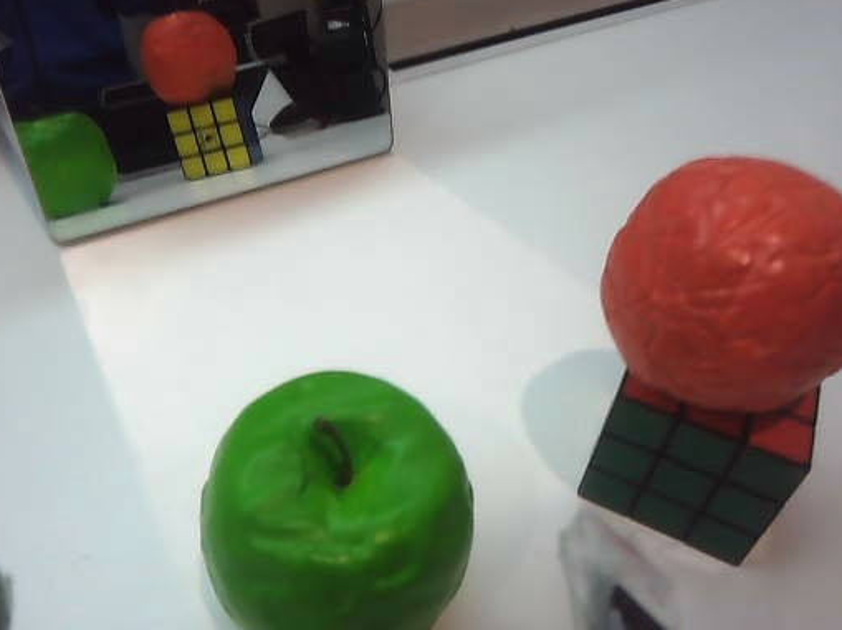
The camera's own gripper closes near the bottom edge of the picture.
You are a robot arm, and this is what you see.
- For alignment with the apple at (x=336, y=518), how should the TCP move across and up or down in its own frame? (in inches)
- It's 0.1 inches right and 2.5 inches down in the gripper's frame.
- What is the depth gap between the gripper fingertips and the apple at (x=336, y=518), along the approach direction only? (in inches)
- 3.0 inches from the fingertips.
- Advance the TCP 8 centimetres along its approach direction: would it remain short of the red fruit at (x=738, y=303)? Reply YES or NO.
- YES
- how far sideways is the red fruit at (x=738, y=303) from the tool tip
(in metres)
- Best guess: 0.105 metres right.
